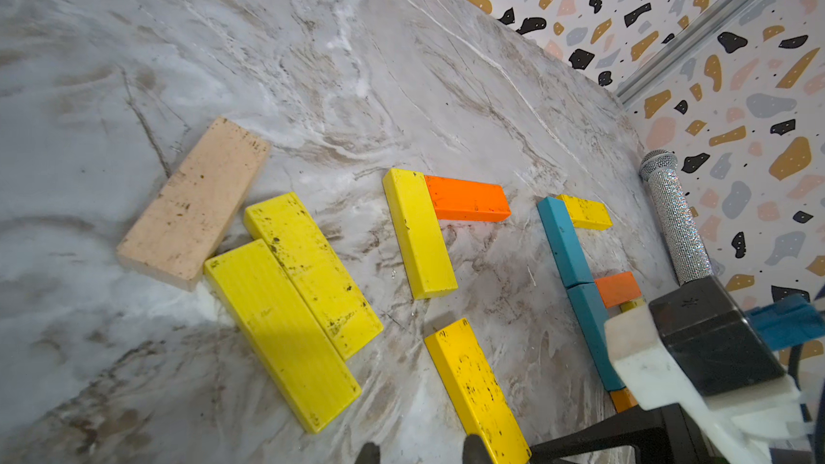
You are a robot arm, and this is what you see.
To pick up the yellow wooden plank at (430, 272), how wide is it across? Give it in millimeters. 31
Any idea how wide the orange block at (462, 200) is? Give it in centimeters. 3.2
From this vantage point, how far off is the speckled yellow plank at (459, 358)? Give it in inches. 7.8
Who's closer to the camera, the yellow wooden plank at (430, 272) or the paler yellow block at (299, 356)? paler yellow block
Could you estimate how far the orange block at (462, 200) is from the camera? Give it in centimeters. 25.7
